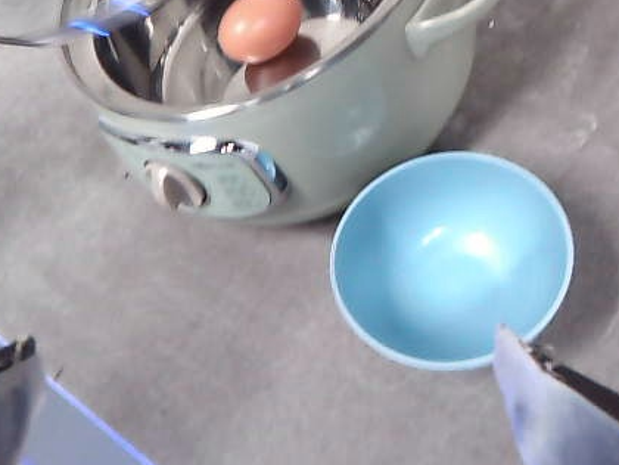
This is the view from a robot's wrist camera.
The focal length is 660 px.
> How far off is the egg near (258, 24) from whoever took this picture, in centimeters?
42.0 centimeters
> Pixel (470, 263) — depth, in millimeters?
381 millimeters
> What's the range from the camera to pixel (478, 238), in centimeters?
38.1 centimeters
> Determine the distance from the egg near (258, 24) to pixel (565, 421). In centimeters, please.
35.7 centimeters
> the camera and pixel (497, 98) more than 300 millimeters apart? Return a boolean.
true
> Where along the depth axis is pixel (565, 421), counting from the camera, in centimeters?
11.2 centimeters
